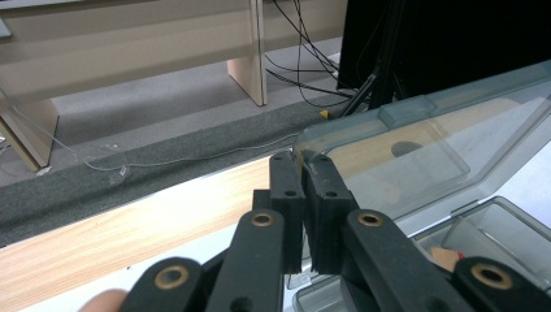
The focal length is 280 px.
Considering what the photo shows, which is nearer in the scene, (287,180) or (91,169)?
(287,180)

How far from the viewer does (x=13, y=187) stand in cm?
127.0

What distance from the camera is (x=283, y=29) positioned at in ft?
5.032

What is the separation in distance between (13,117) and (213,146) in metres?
0.869

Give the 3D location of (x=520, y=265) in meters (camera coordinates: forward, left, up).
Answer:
(0.203, -0.178, -0.079)

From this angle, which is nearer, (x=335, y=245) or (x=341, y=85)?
(x=335, y=245)

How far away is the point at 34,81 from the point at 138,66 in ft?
1.374

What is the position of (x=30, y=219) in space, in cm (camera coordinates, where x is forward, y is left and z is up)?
(113.5, 99.3, -25.4)

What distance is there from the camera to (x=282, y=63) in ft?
7.423

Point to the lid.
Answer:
(417, 148)

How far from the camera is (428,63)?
1206 millimetres

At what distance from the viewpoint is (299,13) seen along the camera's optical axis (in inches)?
57.58

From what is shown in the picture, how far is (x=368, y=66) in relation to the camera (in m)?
1.426

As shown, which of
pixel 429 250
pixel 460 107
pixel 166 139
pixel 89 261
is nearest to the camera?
pixel 460 107

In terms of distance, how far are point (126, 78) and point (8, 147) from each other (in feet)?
2.590

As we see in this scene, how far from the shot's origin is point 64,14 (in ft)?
3.664

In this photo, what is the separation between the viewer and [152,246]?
0.285 meters

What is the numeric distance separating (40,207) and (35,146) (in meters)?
0.350
